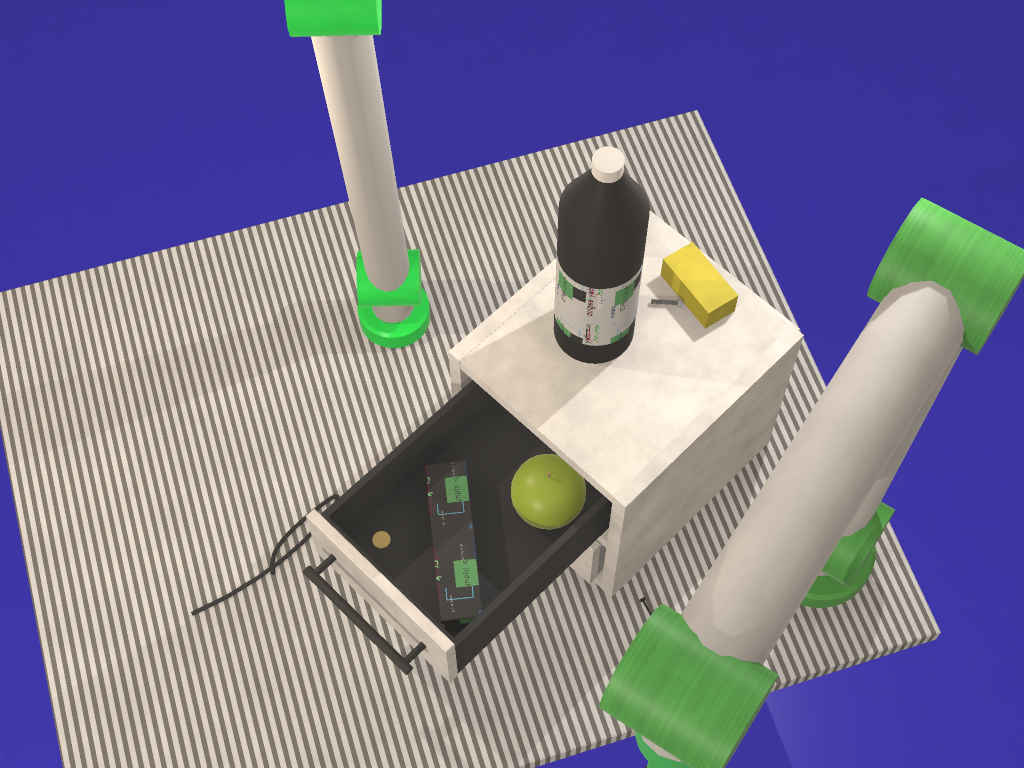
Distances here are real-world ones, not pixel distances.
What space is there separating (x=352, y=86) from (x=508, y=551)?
1.841 ft

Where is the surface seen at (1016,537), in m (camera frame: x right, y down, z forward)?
(0.848, 0.258, 2.627)

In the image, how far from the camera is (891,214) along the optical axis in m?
2.932

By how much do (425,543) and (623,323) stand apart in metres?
0.333

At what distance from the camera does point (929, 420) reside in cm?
273.0

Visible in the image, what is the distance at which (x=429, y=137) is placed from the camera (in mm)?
3018

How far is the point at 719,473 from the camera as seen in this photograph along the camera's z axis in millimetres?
1846

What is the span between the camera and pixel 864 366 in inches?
53.13

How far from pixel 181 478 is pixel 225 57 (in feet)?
4.671

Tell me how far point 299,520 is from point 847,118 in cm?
161.2

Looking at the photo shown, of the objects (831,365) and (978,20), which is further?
(978,20)

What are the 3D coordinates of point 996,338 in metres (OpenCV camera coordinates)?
(0.870, -0.082, 2.806)

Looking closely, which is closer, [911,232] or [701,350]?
[911,232]

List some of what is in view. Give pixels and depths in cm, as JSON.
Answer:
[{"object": "block", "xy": [699, 285], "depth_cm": 169.7}]

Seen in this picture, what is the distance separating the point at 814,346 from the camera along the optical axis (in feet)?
9.185

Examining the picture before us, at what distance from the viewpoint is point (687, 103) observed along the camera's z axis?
3.055 m

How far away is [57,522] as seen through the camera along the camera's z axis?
1896 millimetres
